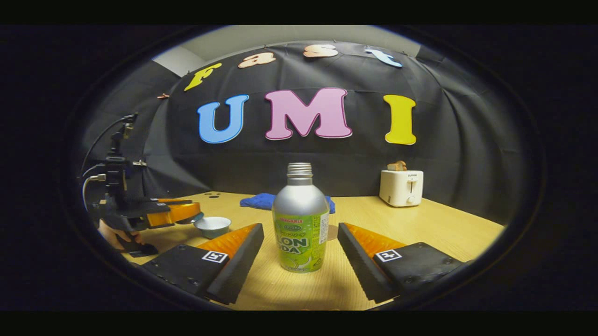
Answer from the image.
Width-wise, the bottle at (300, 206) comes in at 6.1cm.
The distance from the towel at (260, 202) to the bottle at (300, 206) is 42.1cm.
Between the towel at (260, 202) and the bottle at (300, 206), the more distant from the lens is the towel.
